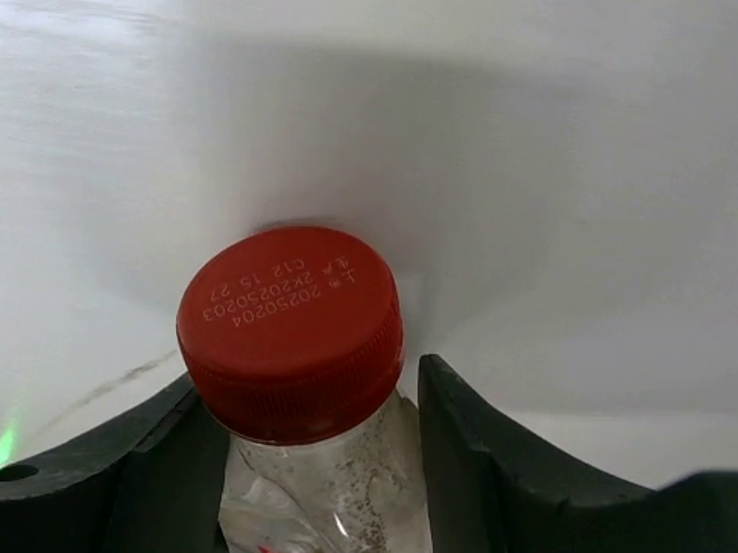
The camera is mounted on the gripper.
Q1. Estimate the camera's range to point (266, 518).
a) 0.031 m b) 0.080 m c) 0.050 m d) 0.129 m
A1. d) 0.129 m

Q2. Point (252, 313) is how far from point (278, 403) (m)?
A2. 0.017 m

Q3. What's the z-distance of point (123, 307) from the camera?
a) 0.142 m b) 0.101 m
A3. a) 0.142 m

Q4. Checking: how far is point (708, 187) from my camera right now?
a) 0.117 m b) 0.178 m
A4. a) 0.117 m

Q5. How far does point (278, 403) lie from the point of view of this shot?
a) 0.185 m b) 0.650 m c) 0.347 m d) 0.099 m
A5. d) 0.099 m

